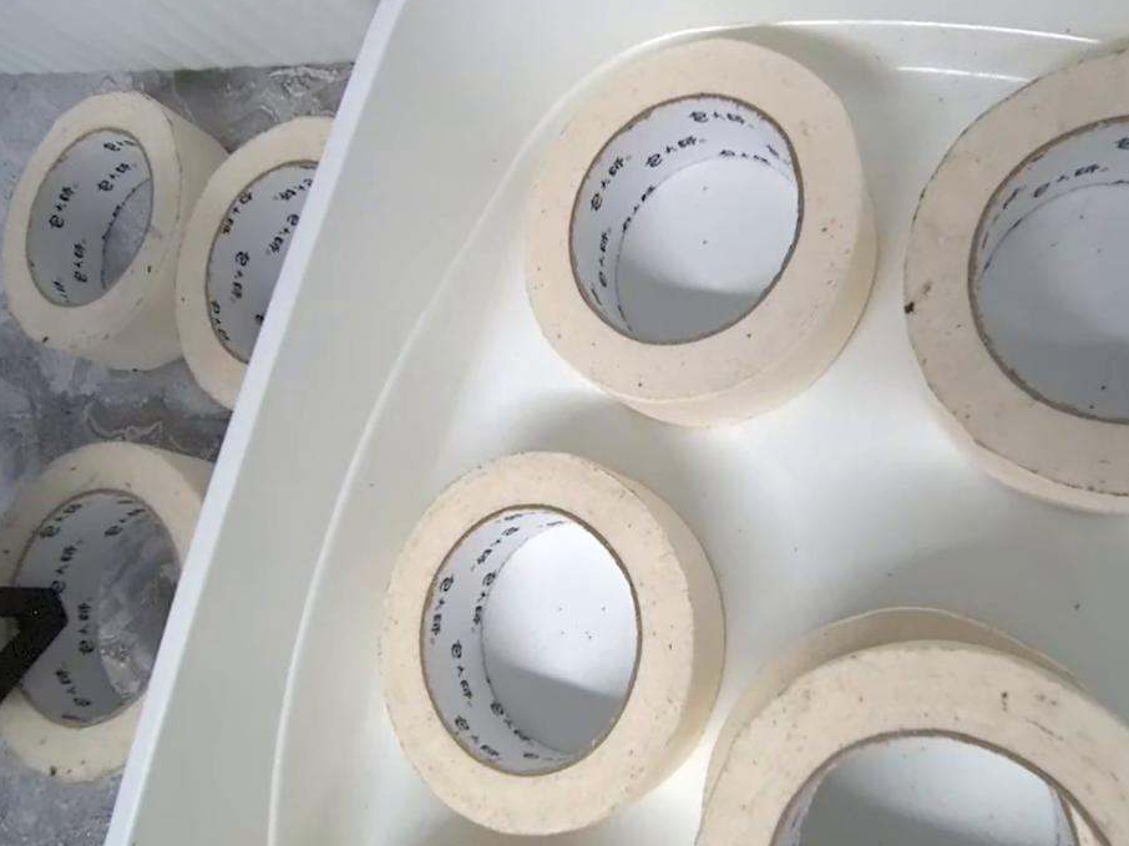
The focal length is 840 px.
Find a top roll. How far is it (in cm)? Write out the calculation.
Pixel: (71, 309)
Edges: (77, 354), (136, 94)
Size in pixels = sqrt((136 - 77)**2 + (354 - 94)**2) = 267 px
Actual size ~ 11.4 cm
Depth = focal length * actual size / size in pixels = 840 * 11.4 / 267 = 35.9 cm
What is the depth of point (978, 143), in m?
0.25
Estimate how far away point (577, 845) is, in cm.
29.1
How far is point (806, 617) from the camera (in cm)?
27.7
